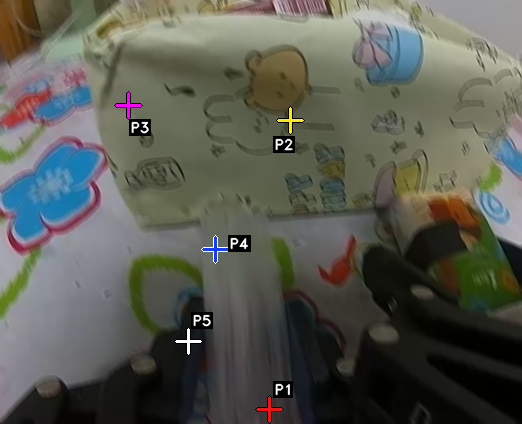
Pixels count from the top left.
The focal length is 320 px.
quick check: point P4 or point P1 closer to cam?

point P1

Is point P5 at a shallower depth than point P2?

yes

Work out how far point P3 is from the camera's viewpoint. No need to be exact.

9 cm

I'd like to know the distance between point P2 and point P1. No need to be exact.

10 cm

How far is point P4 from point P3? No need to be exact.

7 cm

